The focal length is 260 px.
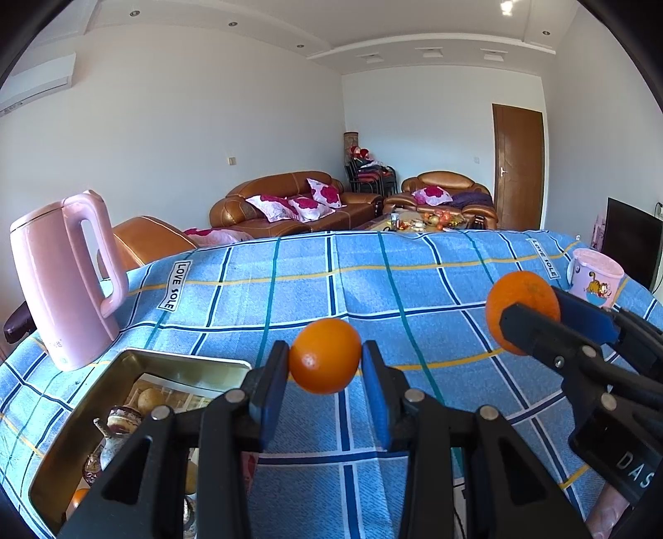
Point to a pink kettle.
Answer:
(62,282)

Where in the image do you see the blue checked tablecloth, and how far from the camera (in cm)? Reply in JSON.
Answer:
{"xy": [373, 282], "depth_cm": 31.6}

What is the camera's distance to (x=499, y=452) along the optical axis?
4.5 cm

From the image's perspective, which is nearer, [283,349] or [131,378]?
[283,349]

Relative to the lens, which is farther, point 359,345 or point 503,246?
point 503,246

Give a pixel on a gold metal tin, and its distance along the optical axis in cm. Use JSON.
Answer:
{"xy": [137, 360], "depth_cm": 18.6}

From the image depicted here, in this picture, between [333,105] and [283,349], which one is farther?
[333,105]

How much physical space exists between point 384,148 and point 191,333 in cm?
436.5

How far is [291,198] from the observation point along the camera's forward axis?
105.20 inches

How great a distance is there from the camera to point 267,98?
8.170 ft

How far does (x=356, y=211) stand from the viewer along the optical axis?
281.8 centimetres

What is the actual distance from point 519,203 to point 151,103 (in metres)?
4.930

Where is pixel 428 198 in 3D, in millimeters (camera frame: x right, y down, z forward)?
(1353, -1098, 2955)

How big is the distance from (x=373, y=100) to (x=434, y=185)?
189.4cm

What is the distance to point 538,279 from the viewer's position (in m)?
0.098

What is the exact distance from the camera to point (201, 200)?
2.200 meters

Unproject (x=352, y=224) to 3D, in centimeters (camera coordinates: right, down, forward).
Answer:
(31.5, -65.5, 272.4)

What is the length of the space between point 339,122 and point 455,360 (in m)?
4.562

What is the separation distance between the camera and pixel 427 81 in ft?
9.410

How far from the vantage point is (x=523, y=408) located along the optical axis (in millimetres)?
142
